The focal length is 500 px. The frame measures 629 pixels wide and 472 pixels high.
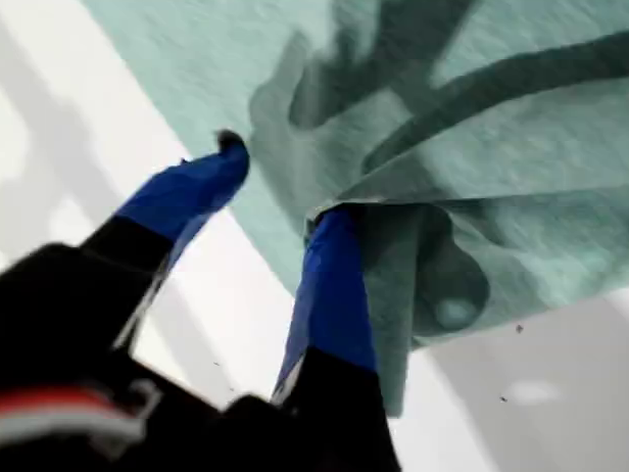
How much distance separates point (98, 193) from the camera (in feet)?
0.759

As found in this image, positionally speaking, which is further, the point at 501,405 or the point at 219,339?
the point at 219,339

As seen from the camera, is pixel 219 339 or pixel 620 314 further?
pixel 219 339

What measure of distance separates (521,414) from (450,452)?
0.038 meters

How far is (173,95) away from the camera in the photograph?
184 mm

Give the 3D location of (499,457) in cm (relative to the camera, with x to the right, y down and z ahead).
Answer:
(6.7, 8.0, 18.2)

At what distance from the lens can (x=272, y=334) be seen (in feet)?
0.708

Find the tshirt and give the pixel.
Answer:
(520, 127)

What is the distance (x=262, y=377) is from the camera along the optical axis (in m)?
0.233

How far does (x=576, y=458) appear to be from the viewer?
0.543ft

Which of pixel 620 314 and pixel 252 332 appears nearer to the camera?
pixel 620 314

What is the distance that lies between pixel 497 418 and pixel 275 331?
0.092 m

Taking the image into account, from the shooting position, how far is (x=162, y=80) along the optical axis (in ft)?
0.600

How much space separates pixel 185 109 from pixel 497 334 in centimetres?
13.3

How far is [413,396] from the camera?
0.190 m

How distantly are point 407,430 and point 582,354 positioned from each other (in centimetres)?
7.9

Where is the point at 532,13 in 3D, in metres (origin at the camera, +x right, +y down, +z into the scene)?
(0.051, -0.052, 0.119)

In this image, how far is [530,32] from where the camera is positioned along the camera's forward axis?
4.67 inches
